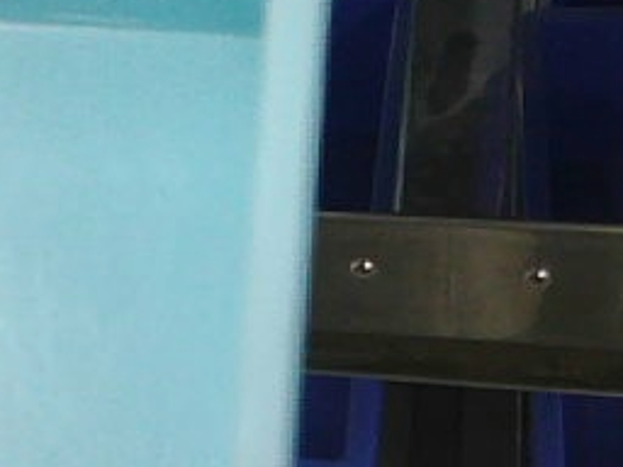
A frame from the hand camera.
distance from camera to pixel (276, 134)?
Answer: 0.116 metres
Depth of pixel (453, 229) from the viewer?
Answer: 0.411 metres
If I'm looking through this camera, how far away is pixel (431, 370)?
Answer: 0.433 metres
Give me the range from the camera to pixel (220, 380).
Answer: 0.206 metres
